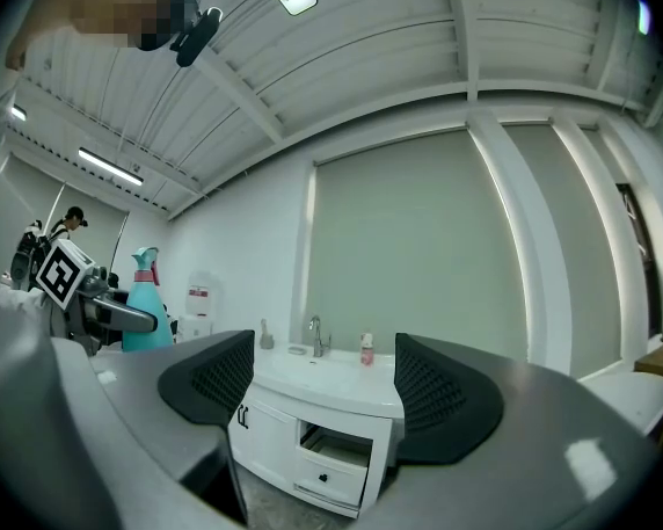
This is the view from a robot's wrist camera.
Pixel (292, 110) is at a depth of one hundred thirty-five centimetres.
From the viewpoint of this photo, pixel (233, 216) is one hundred ninety centimetres away.
The distance from the camera to pixel (234, 175) comes out to two hundred twenty centimetres.
In camera coordinates, pixel (334, 383) has a depth of seventy-one centimetres.
Measured from the camera, the farther of pixel (322, 328) and pixel (183, 292) is pixel (183, 292).
